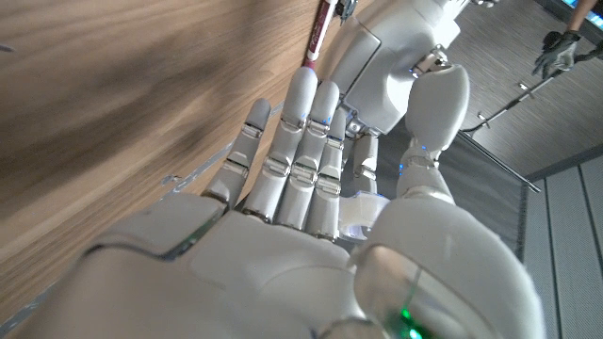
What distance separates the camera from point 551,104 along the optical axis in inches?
55.04

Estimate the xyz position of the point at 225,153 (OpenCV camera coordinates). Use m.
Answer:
(-0.121, -0.032, 0.317)

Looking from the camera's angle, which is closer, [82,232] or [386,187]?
[82,232]

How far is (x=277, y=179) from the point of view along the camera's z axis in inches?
4.17

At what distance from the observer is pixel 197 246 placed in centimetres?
6.1

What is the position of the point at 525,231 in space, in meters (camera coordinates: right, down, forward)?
(0.803, 0.183, 0.764)

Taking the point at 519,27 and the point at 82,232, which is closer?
the point at 82,232

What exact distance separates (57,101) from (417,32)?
0.765ft

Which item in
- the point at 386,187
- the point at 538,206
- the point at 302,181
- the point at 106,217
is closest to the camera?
the point at 302,181

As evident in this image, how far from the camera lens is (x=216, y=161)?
307mm

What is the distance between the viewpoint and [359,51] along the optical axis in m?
0.162

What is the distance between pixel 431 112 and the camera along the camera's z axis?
156 mm

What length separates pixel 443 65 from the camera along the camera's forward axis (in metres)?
0.162

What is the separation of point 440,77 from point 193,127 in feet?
0.746

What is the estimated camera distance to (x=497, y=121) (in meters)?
1.600

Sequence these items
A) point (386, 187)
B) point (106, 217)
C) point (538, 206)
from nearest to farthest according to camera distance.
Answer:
point (106, 217) → point (386, 187) → point (538, 206)

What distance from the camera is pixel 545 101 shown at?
140.5 centimetres

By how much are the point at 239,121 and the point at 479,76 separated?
1.940m

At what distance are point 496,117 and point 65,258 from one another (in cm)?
224.0

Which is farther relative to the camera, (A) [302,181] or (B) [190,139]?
(B) [190,139]

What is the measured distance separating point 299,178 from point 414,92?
0.118 meters

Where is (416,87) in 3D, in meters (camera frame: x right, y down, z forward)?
(0.086, -0.064, 0.160)
